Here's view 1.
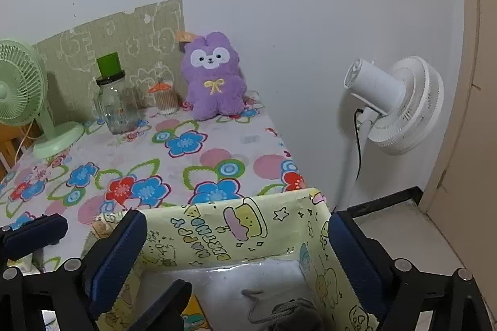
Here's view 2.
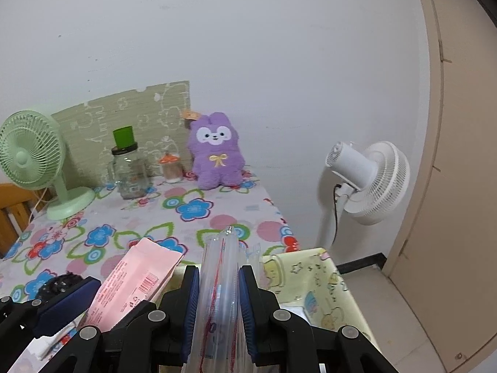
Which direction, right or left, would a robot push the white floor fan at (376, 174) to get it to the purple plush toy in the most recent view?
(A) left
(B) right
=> A
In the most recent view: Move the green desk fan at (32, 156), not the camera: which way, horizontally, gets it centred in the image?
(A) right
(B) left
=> A
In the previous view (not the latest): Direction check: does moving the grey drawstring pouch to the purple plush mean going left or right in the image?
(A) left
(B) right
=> A
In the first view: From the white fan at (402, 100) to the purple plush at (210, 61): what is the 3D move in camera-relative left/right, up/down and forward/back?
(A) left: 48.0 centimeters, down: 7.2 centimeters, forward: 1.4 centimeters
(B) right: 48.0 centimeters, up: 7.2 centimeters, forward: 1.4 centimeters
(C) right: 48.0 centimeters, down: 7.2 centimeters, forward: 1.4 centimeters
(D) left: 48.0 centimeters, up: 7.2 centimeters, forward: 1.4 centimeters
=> D
